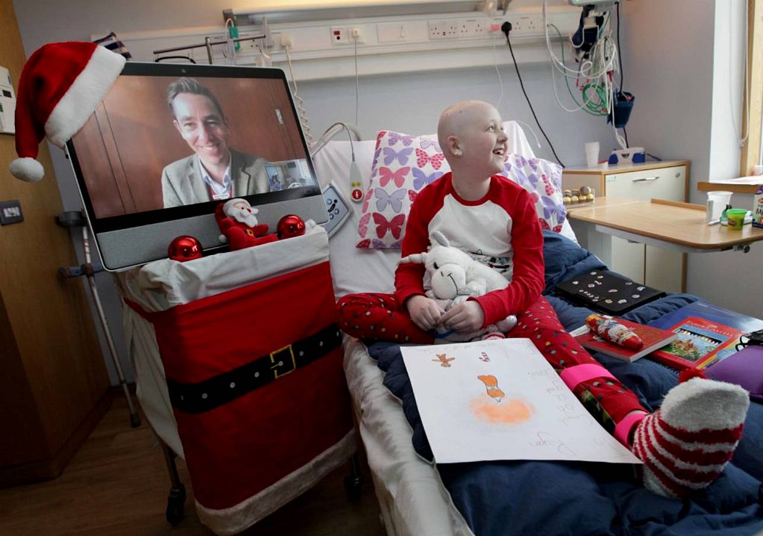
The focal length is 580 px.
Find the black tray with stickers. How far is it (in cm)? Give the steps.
Position in the image: (607, 292)
Endpoints: (556, 287), (664, 295)
Span in pixels = √((664 - 556)² + (295 - 287)²) = 108 px
Physical span ≈ 28.3 cm
Depth = focal length × physical span / span in pixels = 580 × 28.3 / 108 = 152.0 cm
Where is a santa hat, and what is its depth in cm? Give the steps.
Position in the image: (59, 97)
Endpoints: (10, 172), (95, 43)
Span in pixels = √((95 - 10)² + (172 - 43)²) = 154 px
Physical span ≈ 32.6 cm
Depth = focal length × physical span / span in pixels = 580 × 32.6 / 154 = 122.8 cm
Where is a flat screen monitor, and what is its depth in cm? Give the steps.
Position in the image: (190, 158)
Endpoints: (80, 186), (300, 128)
Span in pixels = √((300 - 80)² + (186 - 128)²) = 228 px
Physical span ≈ 54.9 cm
Depth = focal length × physical span / span in pixels = 580 × 54.9 / 228 = 139.7 cm
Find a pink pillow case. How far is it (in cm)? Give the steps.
Position in the image: (426, 168)
Endpoints: (366, 190), (560, 181)
Span in pixels = √((560 - 366)² + (190 - 181)²) = 194 px
Physical span ≈ 62.3 cm
Depth = focal length × physical span / span in pixels = 580 × 62.3 / 194 = 186.3 cm
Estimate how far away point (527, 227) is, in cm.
141.8
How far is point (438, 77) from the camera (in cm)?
246.0
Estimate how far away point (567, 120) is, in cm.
262.6
